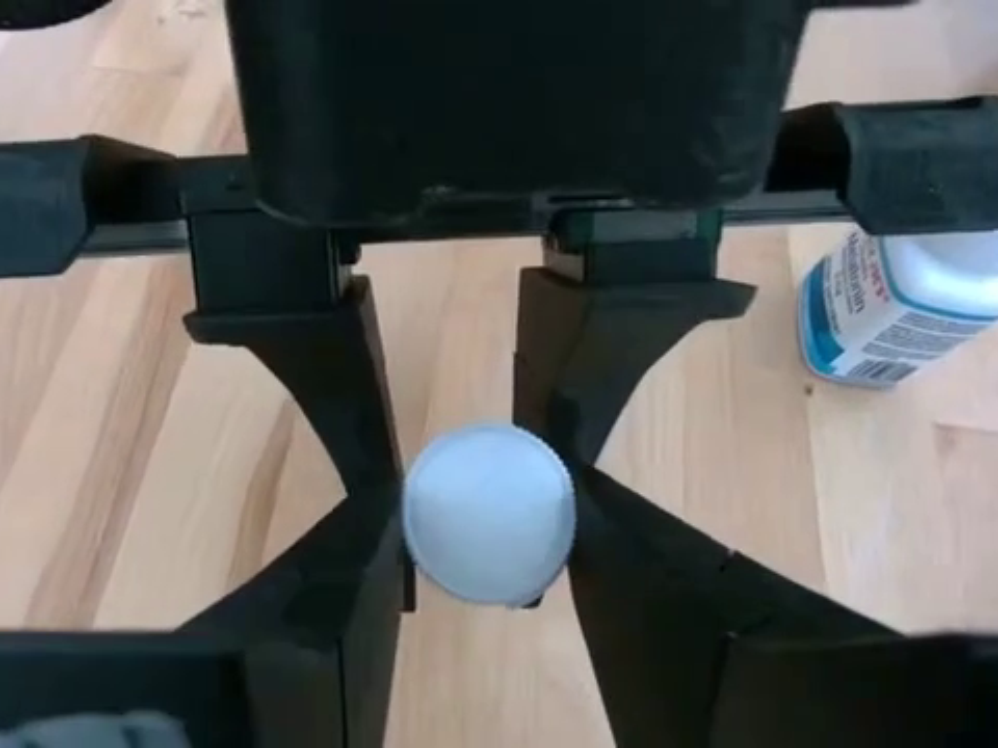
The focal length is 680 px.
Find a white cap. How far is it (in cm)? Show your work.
Pixel: (487, 489)
Edge pixels: (489, 424), (489, 603)
Apparent size = 603 - 424 = 179 px
Actual size ≈ 2.6 cm
Distance from the camera = focal length × actual size / apparent size = 680 × 2.6 / 179 = 9.9 cm
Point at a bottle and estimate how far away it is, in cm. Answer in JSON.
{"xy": [903, 294], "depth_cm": 21.0}
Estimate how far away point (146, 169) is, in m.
0.113
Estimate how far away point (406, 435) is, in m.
0.242
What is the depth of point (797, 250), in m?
0.283
